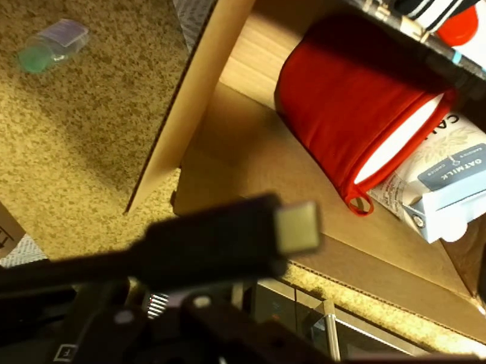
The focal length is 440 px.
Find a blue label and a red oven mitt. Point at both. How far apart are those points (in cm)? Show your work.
Blue label: pixel (465, 163), depth ≈ 41.3 cm
Red oven mitt: pixel (363, 101), depth ≈ 43.4 cm
Difference across the image ≈ 11.1 cm
Depth difference = 43.4 − 41.3 = 2.1 cm
Straight-line distance = √(difference across the image² + depth difference²) = √(11.1² + 2.1²) = 11.3 cm
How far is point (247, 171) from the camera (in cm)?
39.5
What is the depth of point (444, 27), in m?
0.490
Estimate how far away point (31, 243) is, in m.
0.934
